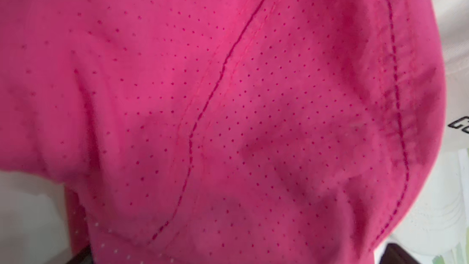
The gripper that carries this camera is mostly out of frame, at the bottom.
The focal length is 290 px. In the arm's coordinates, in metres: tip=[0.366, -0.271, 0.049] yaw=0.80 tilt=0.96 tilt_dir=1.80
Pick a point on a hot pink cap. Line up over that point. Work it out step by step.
Hot pink cap: pixel (182, 49)
Spot straight below the gripper: (245, 261)
Offset right in the image ≈ -0.034 m
Offset up in the image ≈ 0.056 m
Image right, in the arm's axes = (cos(yaw), sin(yaw)) = (cos(0.80), sin(0.80)) = (0.697, 0.717)
Image up, in the arm's axes = (-sin(yaw), cos(yaw)) = (-0.717, 0.697)
Move = offset right × image right + offset up × image up = -0.034 × (0.697, 0.717) + 0.056 × (-0.717, 0.697) = (-0.064, 0.015) m
New position = tip + move = (0.366, -0.271) + (-0.064, 0.015) = (0.302, -0.256) m
Distance to move = √((-0.064)² + 0.015²) = 0.066 m
Lined up before the move (within 0.02 m)? 0.066 ≥ 0.02, so no
